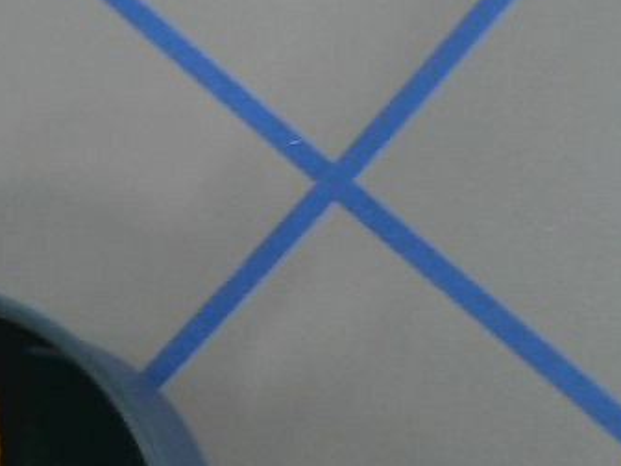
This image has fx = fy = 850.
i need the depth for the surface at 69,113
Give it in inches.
Around 13.4 inches
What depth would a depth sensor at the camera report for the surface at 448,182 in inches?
Around 12.6 inches
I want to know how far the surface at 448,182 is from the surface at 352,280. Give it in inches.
Around 2.0 inches
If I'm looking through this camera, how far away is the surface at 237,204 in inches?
Around 12.8 inches
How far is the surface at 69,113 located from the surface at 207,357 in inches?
Around 4.5 inches
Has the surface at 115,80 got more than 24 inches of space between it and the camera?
No
